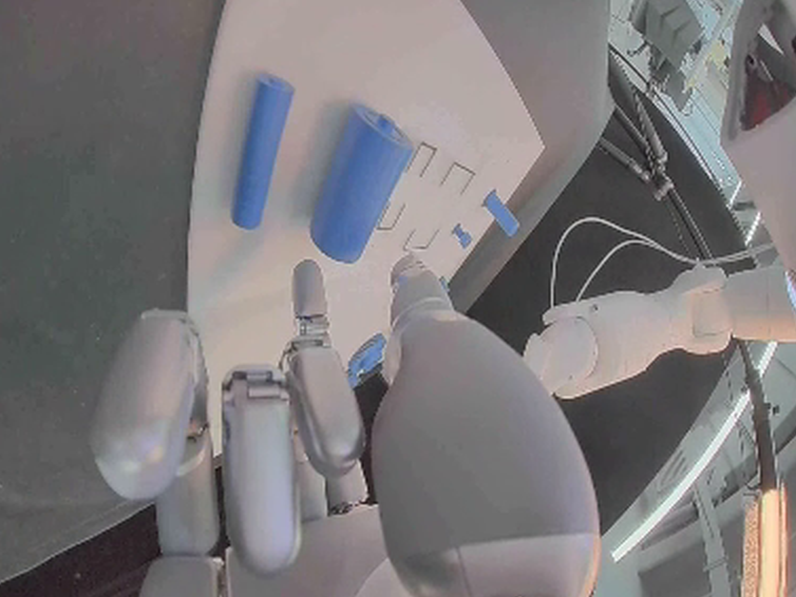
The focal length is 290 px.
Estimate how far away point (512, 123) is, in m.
0.214
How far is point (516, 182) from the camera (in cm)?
32.3
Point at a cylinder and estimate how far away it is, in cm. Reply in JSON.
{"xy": [370, 159], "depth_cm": 11.6}
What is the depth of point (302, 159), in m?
0.121
